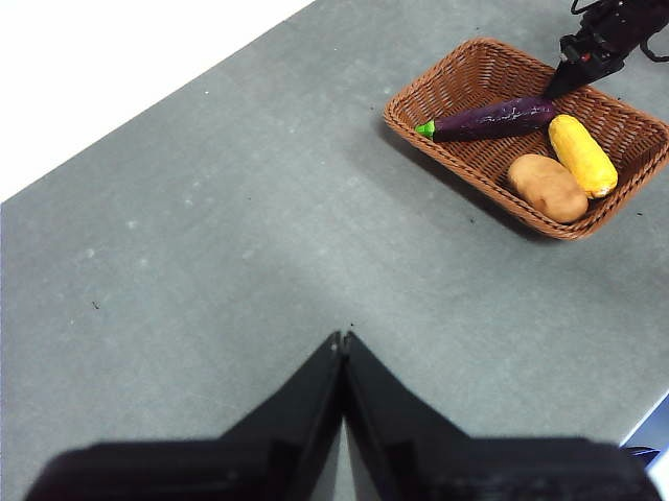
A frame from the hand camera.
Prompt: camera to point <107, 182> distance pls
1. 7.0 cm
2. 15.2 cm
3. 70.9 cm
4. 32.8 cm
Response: 3

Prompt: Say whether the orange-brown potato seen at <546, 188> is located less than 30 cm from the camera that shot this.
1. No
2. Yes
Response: 1

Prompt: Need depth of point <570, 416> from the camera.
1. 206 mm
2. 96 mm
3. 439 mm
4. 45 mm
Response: 3

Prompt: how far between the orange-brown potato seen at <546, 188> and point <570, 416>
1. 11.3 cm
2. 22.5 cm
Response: 2

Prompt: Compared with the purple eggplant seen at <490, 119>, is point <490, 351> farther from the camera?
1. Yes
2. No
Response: 2

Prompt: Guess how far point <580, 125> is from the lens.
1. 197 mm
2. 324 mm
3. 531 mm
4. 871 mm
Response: 3

